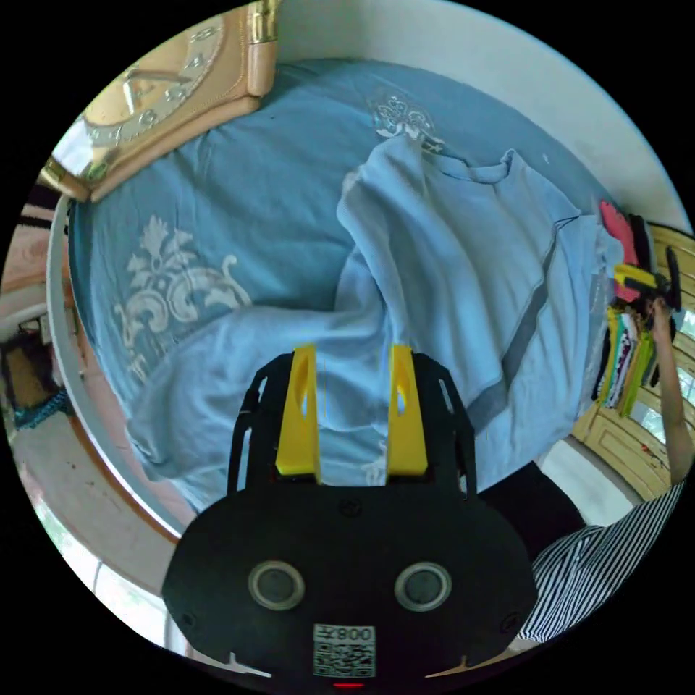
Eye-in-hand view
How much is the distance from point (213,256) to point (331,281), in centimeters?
Around 19 cm
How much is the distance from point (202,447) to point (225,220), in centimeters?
Around 42 cm
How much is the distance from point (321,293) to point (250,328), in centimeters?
Around 12 cm
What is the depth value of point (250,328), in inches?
Around 11 in
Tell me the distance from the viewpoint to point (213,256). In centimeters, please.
Around 25 cm
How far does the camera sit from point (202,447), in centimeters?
Around 32 cm
